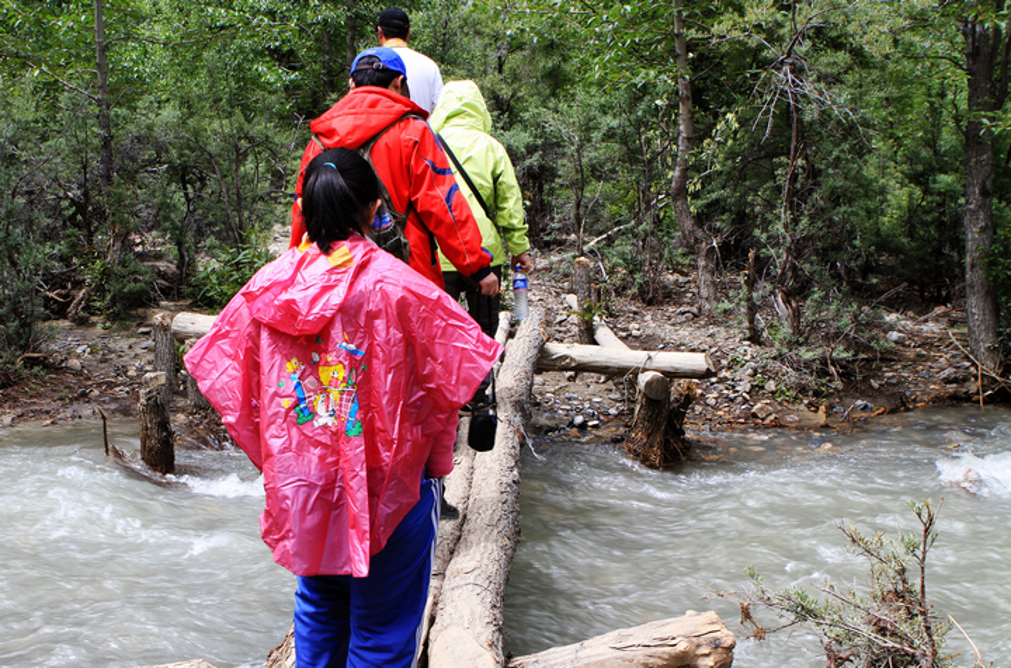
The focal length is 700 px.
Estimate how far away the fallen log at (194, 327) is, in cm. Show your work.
Edges: (171, 324), (212, 324)
Real span: about 37.6 cm
Span in pixels = 212 - 171 = 41 px
Distance from the camera = focal length * real span / span in pixels = 700 * 37.6 / 41 = 642.0 cm
